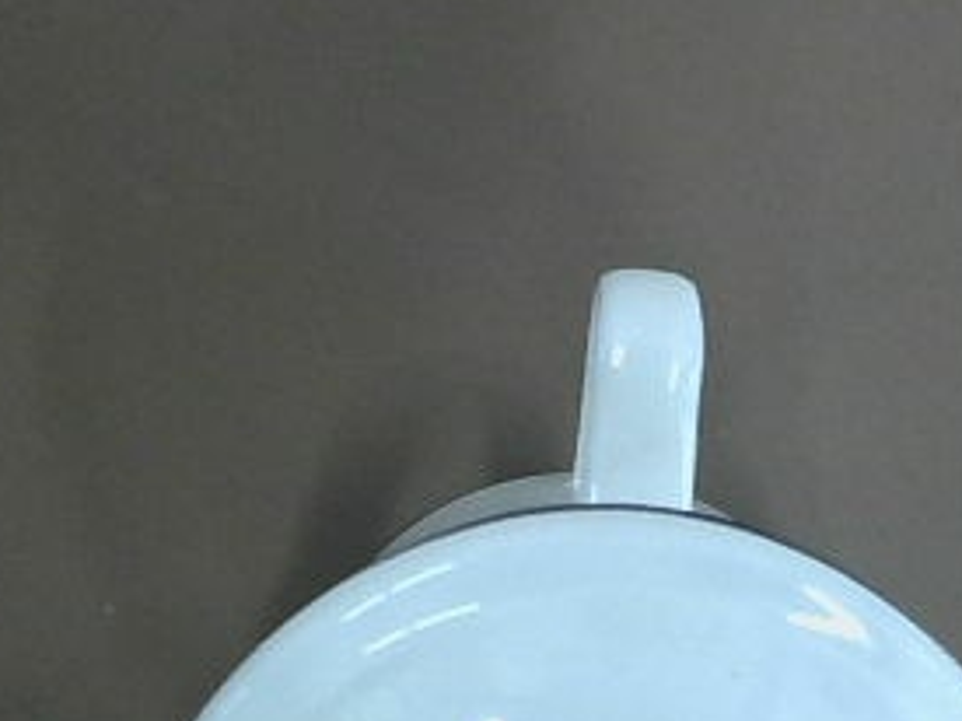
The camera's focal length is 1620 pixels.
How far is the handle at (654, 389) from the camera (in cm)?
21.7
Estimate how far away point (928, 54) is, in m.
0.290
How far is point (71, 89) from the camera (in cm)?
29.3
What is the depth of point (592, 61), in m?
0.291
